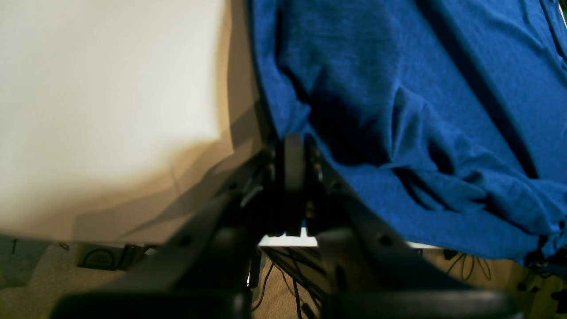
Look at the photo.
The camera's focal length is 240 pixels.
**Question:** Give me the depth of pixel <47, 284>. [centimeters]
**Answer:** 68.5 centimeters

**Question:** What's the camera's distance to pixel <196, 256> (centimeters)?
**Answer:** 5.8 centimeters

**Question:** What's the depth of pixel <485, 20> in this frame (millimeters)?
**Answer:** 222 millimeters

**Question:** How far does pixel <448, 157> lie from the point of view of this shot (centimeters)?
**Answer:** 16.3 centimeters

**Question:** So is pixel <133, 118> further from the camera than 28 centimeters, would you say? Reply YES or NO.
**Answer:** NO

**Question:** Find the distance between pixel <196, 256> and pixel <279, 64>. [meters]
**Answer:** 0.105 meters

